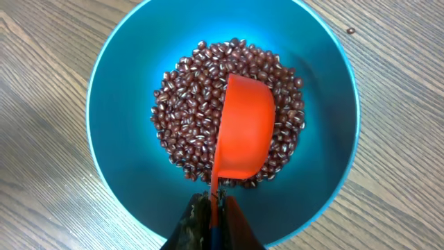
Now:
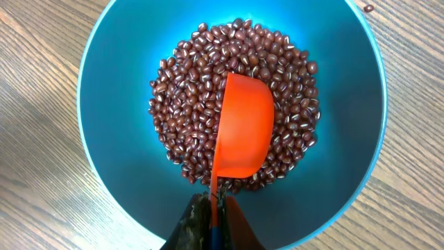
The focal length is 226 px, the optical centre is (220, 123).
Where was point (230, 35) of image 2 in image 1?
[227, 53]
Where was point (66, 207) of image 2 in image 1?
[62, 210]
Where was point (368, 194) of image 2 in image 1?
[351, 200]
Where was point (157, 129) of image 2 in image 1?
[158, 136]
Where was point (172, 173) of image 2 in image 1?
[173, 175]
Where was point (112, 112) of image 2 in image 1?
[117, 118]
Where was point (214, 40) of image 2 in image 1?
[212, 57]
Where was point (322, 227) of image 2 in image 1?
[307, 224]
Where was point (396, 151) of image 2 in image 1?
[376, 160]
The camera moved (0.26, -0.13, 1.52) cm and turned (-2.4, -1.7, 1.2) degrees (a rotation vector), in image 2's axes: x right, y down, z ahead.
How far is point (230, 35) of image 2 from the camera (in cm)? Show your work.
Same point in image 1: (227, 53)
Lens distortion: small
Without the rotation = (227, 53) rotated by (2.4, 1.7, -1.2) degrees = (232, 42)
Parallax in y = 42 - 35 = 7 px, too small to triangulate
Estimated depth ≈ 16.1 cm
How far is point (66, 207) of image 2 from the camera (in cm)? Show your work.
Same point in image 1: (62, 210)
Lens distortion: small
Without the rotation = (62, 210) rotated by (2.4, 1.7, -1.2) degrees = (76, 201)
Parallax in x = 76 - 66 = 10 px
Pixels from centre = 76 - 220 = -144 px
Depth = (focal length × move right - pixels from centre × move ahead) / parallax = (226 × 0.26 - (-144) × 1.52) / 10 = (58.76 - (-218.88)) / 10 = 277.64 / 10 = 27.8 cm
